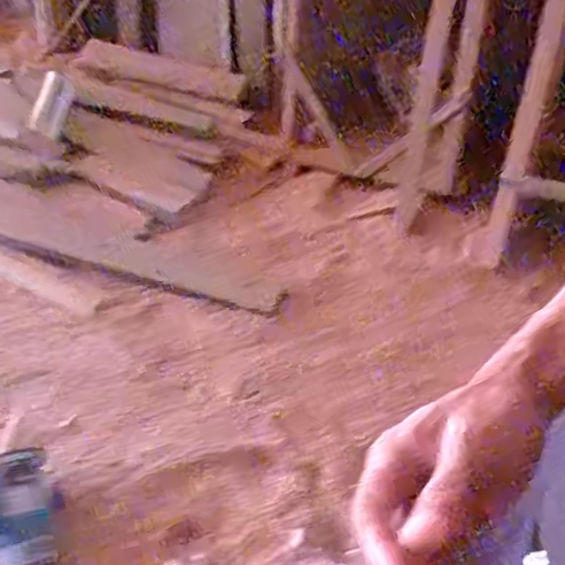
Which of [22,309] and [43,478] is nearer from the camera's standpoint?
[43,478]

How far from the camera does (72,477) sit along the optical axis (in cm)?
149.3

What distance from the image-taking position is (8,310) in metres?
2.088

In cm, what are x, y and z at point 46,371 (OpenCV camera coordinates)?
(-64.8, 24.5, 189.5)

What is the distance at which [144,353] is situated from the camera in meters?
1.928

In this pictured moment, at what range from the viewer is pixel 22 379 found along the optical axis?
6.194 feet

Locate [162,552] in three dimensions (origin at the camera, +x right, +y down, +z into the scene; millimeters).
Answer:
(-250, 563, 1408)

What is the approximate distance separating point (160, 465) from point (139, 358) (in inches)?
16.13

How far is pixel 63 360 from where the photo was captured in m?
1.920

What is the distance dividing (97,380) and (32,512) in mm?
600

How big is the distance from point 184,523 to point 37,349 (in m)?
0.758

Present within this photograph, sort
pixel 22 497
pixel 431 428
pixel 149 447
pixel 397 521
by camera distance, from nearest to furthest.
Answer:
pixel 397 521
pixel 431 428
pixel 22 497
pixel 149 447

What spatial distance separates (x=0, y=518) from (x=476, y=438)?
4.074 feet

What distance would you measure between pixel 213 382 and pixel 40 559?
1.947 ft

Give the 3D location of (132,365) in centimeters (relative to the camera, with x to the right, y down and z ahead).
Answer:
(-41.6, 23.2, 191.8)

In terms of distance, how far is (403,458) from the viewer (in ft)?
1.106

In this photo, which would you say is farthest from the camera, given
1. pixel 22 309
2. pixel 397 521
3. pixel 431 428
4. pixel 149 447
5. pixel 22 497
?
pixel 22 309

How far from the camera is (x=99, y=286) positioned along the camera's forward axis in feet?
7.016

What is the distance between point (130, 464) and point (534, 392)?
1367 mm

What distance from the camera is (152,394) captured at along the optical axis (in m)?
1.725

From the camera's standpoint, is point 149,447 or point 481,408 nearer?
point 481,408

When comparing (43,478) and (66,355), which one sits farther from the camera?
(66,355)

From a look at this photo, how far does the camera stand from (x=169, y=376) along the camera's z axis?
177.2cm
